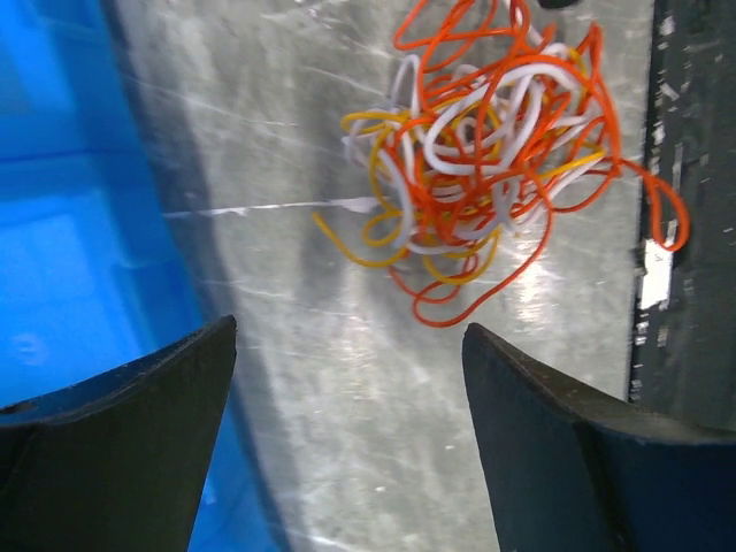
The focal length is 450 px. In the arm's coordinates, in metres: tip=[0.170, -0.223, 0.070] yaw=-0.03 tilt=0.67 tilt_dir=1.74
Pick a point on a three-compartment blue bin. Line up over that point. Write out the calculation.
Three-compartment blue bin: at (75, 273)
Where the gripper would land: (374, 288)
Gap right in the image ≈ -0.150 m
Gap up in the image ≈ 0.002 m
Image right, in the arm's axes = (cos(yaw), sin(yaw)) = (cos(-0.03), sin(-0.03)) = (1.000, -0.030)
Image up, in the arm's axes = (-sin(yaw), cos(yaw)) = (0.030, 1.000)
Move = gap right × image right + gap up × image up = -0.150 × (1.000, -0.030) + 0.002 × (0.030, 1.000) = (-0.150, 0.006) m
Target = tip + move = (0.170, -0.223) + (-0.150, 0.006) = (0.020, -0.217) m
Distance to move = √((-0.150)² + 0.006²) = 0.150 m
Lined up before moving (within 0.02 m)? 0.150 ≥ 0.02, so no
